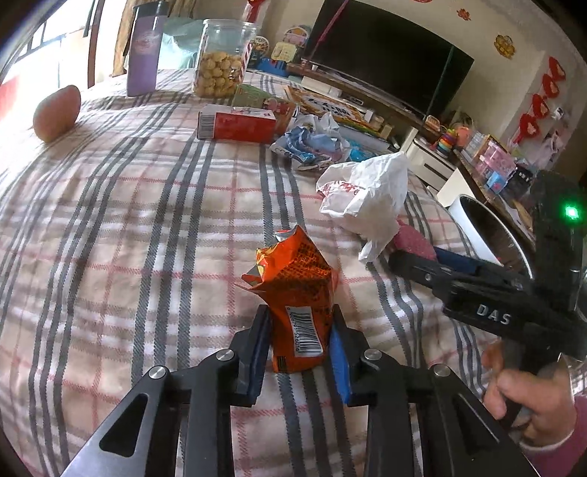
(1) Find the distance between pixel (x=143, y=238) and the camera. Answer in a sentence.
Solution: The camera's distance to pixel (x=143, y=238) comes out to 5.2 in.
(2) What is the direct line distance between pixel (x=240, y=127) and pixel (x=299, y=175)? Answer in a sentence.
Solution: distance from pixel (x=240, y=127) to pixel (x=299, y=175) is roughly 3.3 in
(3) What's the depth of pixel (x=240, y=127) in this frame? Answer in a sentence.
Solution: From the lens, pixel (x=240, y=127) is about 8.6 in away.
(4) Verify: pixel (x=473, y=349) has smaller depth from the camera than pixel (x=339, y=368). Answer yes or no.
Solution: no
